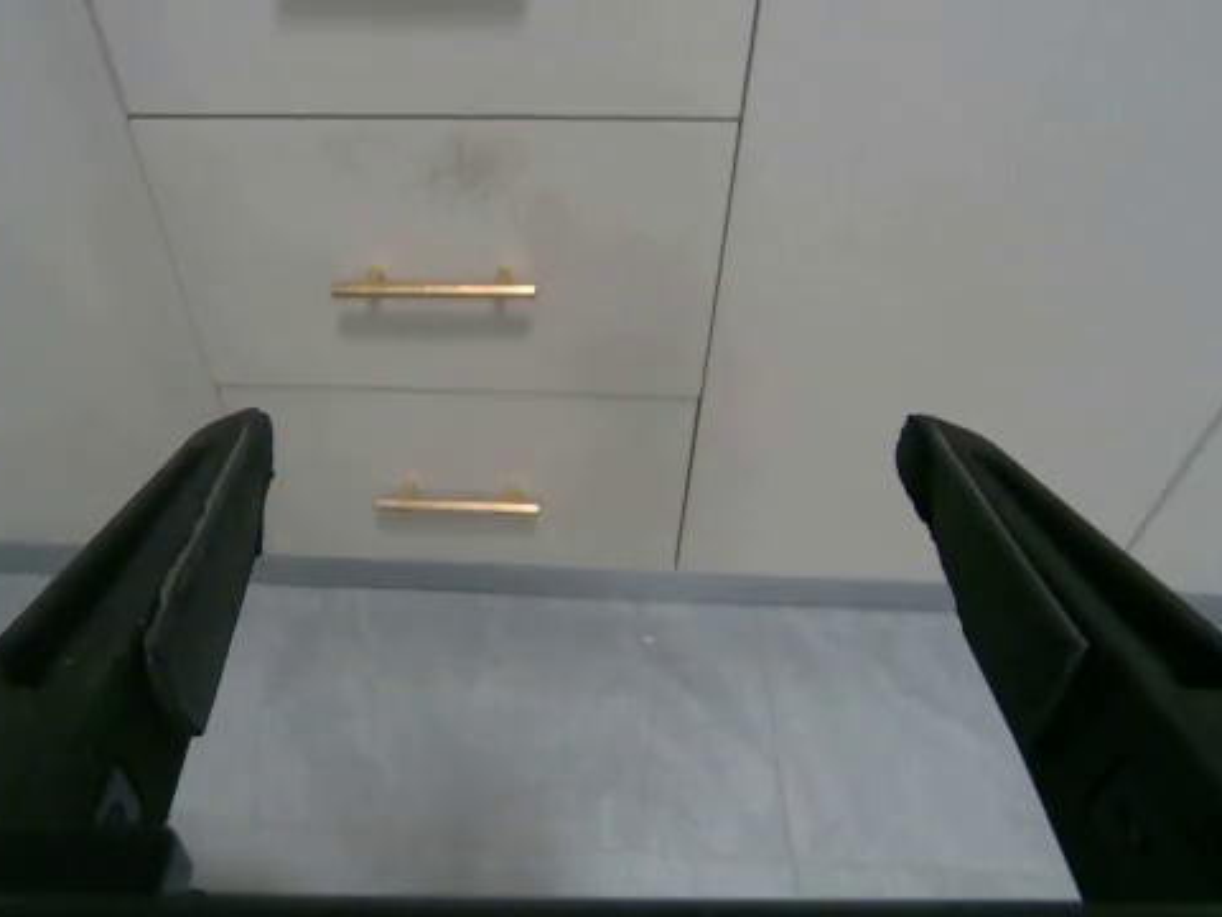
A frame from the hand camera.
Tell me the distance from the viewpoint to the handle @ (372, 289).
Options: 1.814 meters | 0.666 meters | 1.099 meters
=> 0.666 meters
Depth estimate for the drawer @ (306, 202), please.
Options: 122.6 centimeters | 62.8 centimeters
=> 62.8 centimeters
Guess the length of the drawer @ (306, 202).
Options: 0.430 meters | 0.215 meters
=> 0.430 meters
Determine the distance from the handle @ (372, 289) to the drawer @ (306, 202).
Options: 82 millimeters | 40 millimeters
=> 82 millimeters
